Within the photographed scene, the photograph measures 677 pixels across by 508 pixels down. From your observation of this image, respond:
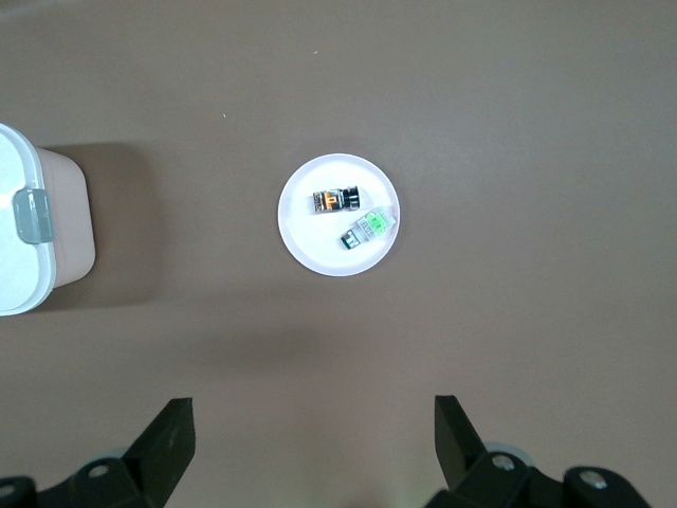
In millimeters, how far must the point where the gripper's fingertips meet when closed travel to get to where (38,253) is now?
490

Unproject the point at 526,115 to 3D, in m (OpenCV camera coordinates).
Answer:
(0.279, -0.211, 0.613)

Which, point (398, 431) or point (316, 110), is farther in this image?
point (398, 431)

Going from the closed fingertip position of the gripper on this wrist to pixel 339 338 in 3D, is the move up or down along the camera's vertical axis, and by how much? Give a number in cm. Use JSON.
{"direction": "down", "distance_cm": 7.2}

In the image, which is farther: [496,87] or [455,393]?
[455,393]

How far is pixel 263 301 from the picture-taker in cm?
65.1

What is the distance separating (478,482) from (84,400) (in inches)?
30.00

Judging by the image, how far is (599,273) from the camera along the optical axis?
0.634m

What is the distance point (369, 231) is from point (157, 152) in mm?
351

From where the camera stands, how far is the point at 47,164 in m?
0.535

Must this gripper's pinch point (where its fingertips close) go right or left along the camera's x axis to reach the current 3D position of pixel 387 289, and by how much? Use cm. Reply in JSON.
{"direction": "right", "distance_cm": 8.4}

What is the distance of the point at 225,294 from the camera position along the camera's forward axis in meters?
0.651

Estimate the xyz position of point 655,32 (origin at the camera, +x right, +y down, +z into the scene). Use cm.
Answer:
(46.1, -32.7, 59.6)

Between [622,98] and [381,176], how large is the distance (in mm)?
379

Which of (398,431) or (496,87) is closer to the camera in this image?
(496,87)

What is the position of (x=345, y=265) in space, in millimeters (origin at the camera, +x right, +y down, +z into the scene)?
(7, 14, 630)

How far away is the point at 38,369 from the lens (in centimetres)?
67.1

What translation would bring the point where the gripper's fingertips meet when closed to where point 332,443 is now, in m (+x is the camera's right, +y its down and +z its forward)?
(-0.003, 0.251, 0.508)

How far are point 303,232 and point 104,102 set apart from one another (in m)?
0.366

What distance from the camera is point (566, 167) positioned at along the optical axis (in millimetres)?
619

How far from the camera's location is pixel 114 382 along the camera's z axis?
2.200 ft

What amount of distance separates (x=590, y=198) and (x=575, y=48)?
0.224 metres

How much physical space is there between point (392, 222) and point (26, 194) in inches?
18.67

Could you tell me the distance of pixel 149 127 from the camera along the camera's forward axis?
62.7cm

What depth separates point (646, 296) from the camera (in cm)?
63.6
